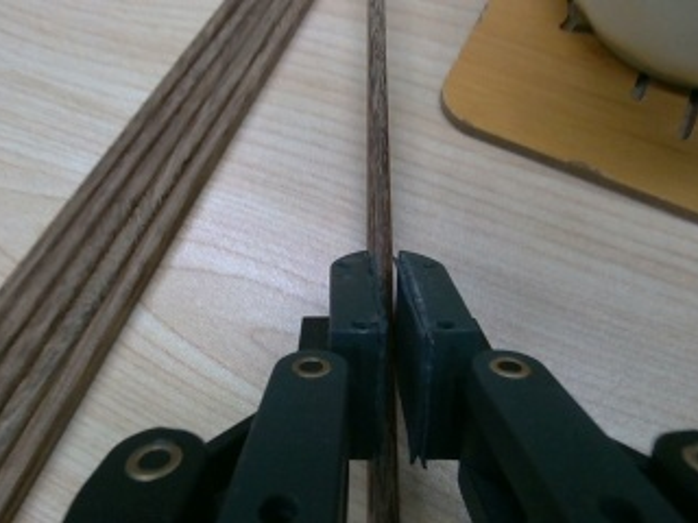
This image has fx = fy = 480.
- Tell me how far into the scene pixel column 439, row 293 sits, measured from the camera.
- About 3.3 in.
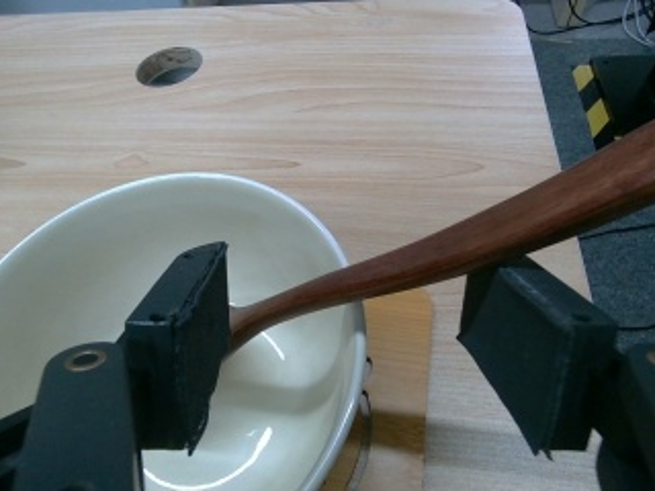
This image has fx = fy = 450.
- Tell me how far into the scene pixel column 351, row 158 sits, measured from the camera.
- About 9.7 in.
